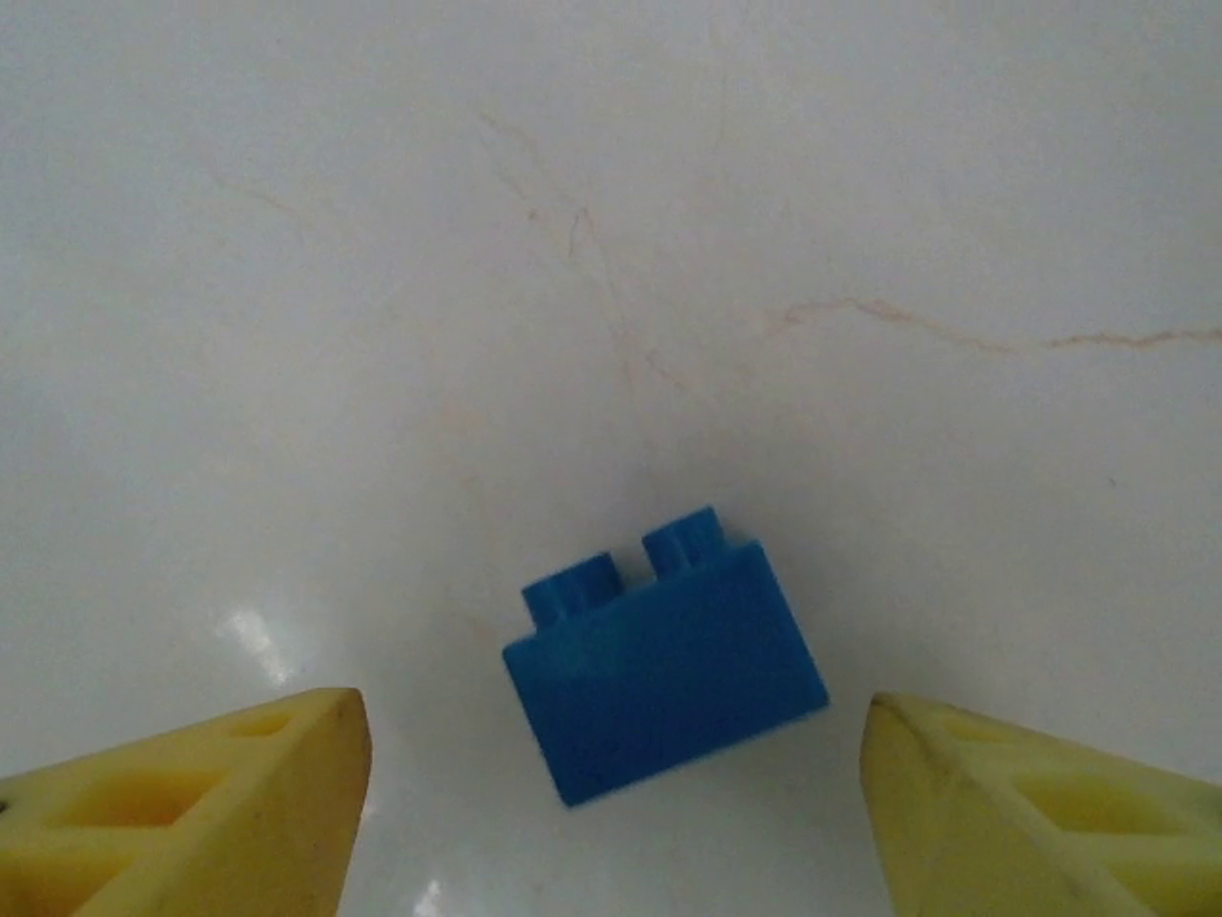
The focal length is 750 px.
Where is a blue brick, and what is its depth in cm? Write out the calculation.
Pixel: (667, 669)
Edge pixels: (524, 709), (785, 599)
Apparent size = √((785 - 524)² + (709 - 599)²) = 283 px
Actual size ≈ 3.1 cm
Distance from the camera = focal length · actual size / apparent size = 750 · 3.1 / 283 = 8.2 cm
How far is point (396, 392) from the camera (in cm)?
12.0
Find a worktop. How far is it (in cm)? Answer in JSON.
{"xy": [575, 230], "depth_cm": 11.8}
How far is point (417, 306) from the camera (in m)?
0.12
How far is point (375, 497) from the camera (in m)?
0.12
